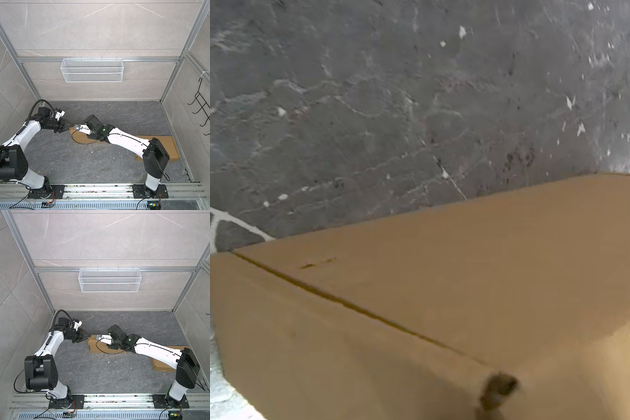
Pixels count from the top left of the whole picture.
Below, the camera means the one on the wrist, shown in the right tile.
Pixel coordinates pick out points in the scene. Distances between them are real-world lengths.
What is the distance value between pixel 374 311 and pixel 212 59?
0.427ft

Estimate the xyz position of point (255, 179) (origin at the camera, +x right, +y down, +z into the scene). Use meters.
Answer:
(-0.065, -0.013, 0.220)

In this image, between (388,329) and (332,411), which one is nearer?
(388,329)

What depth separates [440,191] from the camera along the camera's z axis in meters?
0.277

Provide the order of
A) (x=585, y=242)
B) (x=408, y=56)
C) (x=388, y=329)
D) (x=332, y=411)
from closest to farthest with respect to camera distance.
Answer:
1. (x=388, y=329)
2. (x=332, y=411)
3. (x=585, y=242)
4. (x=408, y=56)

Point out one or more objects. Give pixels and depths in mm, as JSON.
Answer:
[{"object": "box", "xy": [554, 272], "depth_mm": 139}]

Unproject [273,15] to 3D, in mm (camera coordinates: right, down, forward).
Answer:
(-58, -77, 216)

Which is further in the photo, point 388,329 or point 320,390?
point 320,390

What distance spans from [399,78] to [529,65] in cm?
10.4

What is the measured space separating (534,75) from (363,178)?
14.3 centimetres

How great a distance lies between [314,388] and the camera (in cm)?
14.2

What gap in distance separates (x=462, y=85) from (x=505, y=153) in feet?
0.174

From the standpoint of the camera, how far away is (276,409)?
0.566ft

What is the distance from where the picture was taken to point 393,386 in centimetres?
10.5

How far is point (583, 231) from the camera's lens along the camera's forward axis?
0.614 feet

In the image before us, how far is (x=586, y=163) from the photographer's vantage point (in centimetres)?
36.0

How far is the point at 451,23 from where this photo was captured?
0.268m

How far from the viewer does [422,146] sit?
0.873ft
